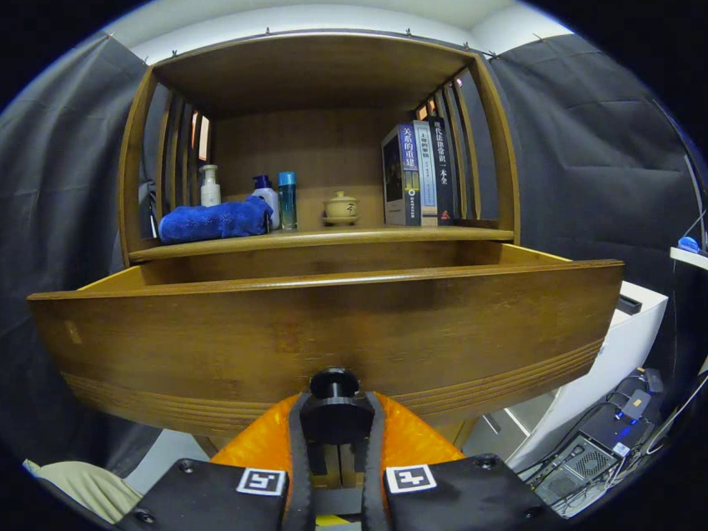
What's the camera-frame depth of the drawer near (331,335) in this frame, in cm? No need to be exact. approximately 15 cm
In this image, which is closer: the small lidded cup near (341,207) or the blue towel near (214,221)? the blue towel
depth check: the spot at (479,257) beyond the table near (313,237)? yes
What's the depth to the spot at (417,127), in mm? approximately 488 mm
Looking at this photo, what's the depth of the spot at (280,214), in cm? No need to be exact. approximately 60 cm
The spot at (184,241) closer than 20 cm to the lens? no
